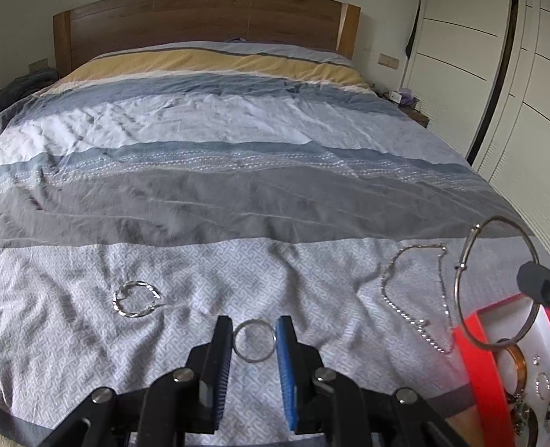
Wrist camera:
The spot at (371, 183) is how far from the camera, in metres? Digits only.
Answer:
0.395
The spot at (419, 331) and the spot at (223, 72): distance, in metres? Digits only.
Answer:
1.074
Which one is closer to the lens, the spot at (55, 81) or the spot at (363, 344), in this image?
Answer:
spot at (363, 344)
Guess how far the spot at (223, 72) is from the lens. Answer in metres. Digits only.
Answer:
0.950
Q: distance between the spot at (371, 183) and the spot at (55, 81), in metres? Digits only.
Answer:
1.793
If you measured from the camera, would the spot at (419, 331) or the spot at (171, 181) be closer?
Answer:
spot at (419, 331)
